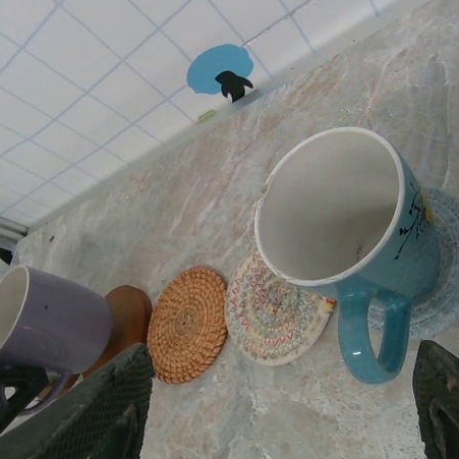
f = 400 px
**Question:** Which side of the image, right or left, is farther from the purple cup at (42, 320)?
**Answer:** right

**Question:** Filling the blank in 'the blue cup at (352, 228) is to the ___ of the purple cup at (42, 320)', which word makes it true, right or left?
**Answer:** right

